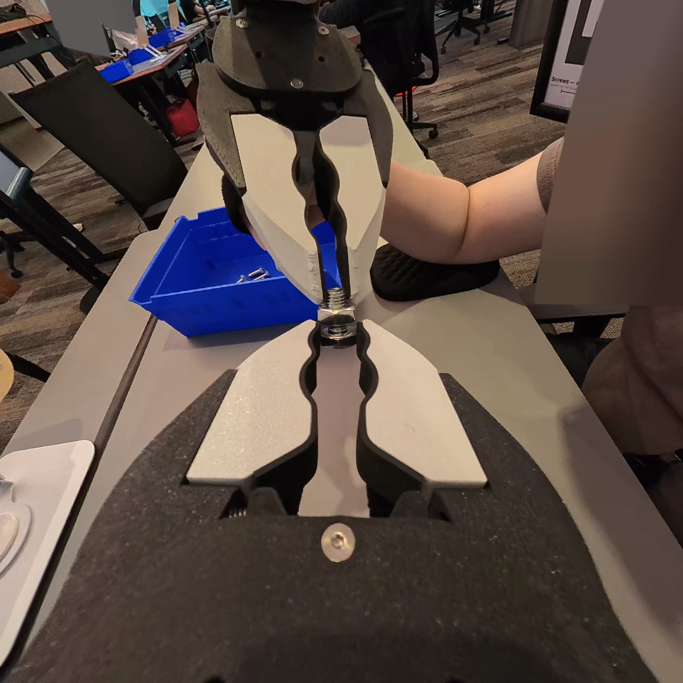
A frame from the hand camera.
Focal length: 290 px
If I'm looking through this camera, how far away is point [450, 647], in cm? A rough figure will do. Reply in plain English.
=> In camera coordinates, point [450, 647] has a depth of 4 centimeters.
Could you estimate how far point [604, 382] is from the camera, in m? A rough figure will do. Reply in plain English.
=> Measured from the camera, point [604, 382] is 0.35 meters away.
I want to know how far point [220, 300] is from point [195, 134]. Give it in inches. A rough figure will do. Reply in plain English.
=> The real-world distance between point [220, 300] and point [195, 134] is approximately 183 inches.
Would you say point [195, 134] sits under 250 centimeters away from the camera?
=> no
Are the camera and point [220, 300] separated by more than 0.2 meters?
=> yes
